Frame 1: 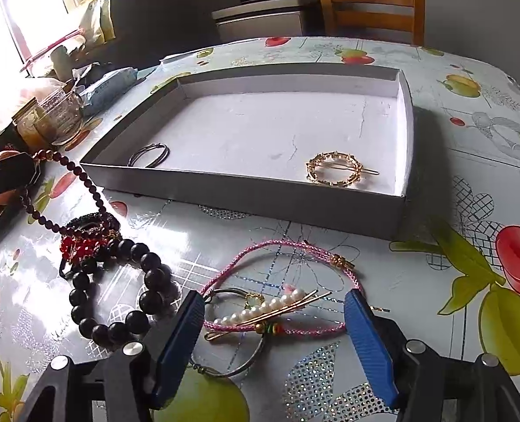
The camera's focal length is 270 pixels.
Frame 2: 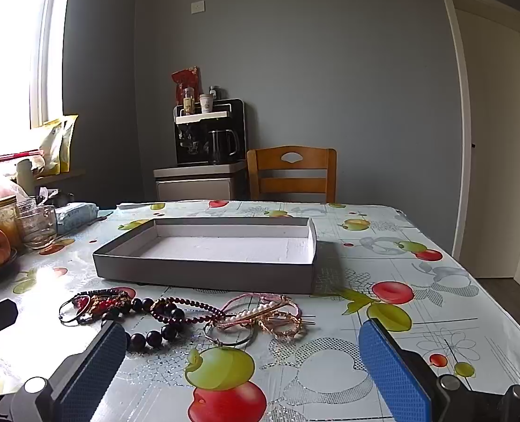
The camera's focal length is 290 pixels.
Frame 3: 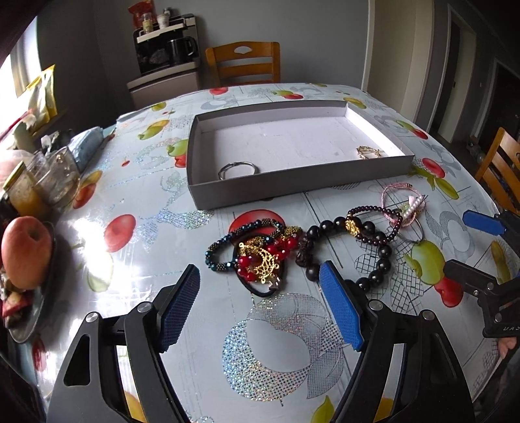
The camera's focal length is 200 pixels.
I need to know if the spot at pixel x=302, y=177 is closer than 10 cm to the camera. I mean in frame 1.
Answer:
No
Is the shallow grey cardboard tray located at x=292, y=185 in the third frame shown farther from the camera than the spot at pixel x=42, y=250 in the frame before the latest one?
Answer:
No
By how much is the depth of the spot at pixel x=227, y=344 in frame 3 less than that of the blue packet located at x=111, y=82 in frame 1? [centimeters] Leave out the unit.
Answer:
37.7
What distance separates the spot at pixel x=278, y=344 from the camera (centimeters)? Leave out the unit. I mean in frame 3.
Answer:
12.5
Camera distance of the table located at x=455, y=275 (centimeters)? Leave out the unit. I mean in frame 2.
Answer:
32.9
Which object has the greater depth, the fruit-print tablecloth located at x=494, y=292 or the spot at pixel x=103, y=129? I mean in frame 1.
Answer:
spot at pixel x=103, y=129
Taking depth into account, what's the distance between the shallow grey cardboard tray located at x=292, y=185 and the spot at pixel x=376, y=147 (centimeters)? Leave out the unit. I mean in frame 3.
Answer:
19.2
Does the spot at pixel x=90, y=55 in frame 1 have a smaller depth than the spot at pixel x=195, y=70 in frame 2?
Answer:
Yes
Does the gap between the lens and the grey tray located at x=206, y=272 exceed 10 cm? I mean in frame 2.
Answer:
Yes
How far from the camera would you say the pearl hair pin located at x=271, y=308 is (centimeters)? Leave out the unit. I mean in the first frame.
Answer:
12.4
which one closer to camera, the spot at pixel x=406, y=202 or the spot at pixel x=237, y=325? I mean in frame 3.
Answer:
spot at pixel x=237, y=325
